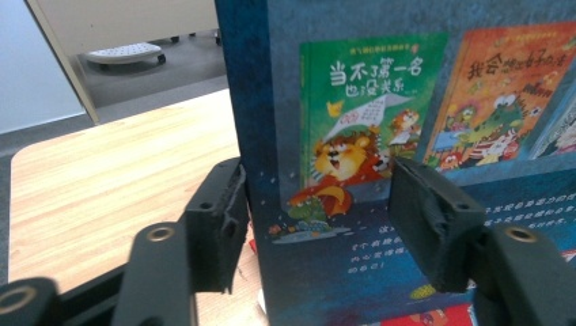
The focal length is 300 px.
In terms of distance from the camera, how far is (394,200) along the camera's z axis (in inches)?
3.86

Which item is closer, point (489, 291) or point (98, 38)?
point (489, 291)

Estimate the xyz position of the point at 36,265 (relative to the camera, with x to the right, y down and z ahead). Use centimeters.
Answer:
(-22.6, 9.2, 26.2)

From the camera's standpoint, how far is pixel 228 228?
0.248ft

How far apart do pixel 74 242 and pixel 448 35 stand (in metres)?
0.337

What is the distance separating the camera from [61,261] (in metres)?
0.265

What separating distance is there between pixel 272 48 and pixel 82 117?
1581 mm

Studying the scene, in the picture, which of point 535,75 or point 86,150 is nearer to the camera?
point 535,75

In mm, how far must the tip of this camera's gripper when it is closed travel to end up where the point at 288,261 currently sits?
43

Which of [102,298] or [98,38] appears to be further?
[98,38]

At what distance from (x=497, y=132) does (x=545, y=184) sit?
58 millimetres

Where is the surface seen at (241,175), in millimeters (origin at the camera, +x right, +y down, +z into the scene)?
(-14, 4, 90)

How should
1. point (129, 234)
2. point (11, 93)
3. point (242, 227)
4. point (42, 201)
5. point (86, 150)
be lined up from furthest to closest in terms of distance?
point (11, 93) > point (86, 150) > point (42, 201) > point (129, 234) > point (242, 227)

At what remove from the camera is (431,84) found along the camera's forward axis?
8.6cm

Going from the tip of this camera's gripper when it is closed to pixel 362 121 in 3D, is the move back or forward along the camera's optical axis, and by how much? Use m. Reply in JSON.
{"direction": "back", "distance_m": 0.026}

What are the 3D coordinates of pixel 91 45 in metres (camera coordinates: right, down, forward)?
(-0.820, -0.491, 1.218)

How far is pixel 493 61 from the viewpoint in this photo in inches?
3.29

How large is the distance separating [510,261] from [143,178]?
1.166 feet

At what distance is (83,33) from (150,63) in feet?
2.220

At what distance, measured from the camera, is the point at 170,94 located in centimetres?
158.3

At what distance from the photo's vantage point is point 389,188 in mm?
109

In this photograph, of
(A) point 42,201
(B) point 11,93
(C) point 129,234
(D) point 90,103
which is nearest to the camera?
(C) point 129,234

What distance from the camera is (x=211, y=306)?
23.9 cm

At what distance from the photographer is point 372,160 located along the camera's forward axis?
0.097 m

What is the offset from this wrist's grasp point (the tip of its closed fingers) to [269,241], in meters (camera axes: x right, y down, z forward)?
(-0.017, 0.023, 0.003)

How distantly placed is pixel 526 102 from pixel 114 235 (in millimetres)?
324

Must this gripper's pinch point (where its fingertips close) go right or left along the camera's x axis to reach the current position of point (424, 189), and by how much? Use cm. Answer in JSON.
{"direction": "right", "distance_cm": 2.7}
